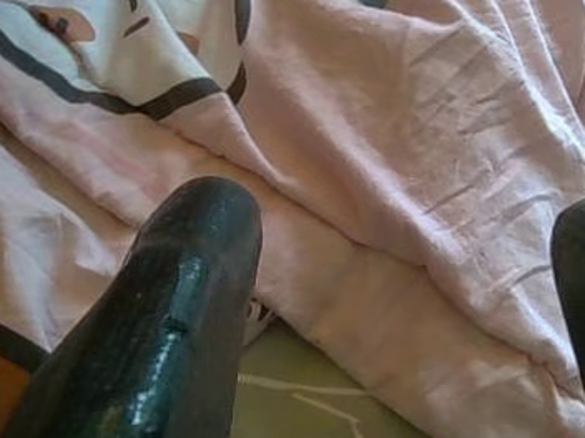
In this photo, does the point at column 529, row 316 lie less than 10 cm from the point the shot was taken from? True or false?

False

How far from the point at column 235, row 277 is the point at column 521, row 427? Use a full sentence.

The point at column 521, row 427 and the point at column 235, row 277 sit about 21.4 cm from each other.

For my depth test, please say which of the point at column 521, row 427 and the point at column 434, row 7 is the farther object. Use a full sentence.

For the point at column 521, row 427 versus the point at column 434, row 7, the deeper object is the point at column 434, row 7.

Checking: how far is the point at column 426, row 403 from my camera right now? Use a full sentence.

The picture puts the point at column 426, row 403 at a depth of 27.2 cm.

